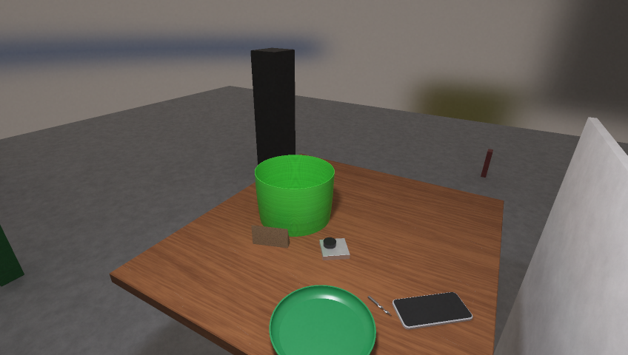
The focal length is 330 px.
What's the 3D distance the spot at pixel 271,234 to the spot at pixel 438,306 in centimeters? 41.8
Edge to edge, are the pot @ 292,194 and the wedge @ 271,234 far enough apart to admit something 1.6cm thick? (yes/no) yes
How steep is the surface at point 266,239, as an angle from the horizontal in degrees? 90
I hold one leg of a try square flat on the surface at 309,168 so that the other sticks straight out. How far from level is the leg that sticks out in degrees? 1
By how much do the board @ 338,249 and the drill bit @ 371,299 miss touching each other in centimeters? 12.7
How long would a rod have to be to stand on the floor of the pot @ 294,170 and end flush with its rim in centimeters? 14.9
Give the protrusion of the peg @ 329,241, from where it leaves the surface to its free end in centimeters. 1.1
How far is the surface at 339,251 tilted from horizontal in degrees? 1
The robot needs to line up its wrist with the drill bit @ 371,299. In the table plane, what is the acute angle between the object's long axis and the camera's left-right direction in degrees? 52
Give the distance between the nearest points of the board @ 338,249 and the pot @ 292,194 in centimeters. 4.5
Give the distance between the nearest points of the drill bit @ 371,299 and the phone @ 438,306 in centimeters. 1.2
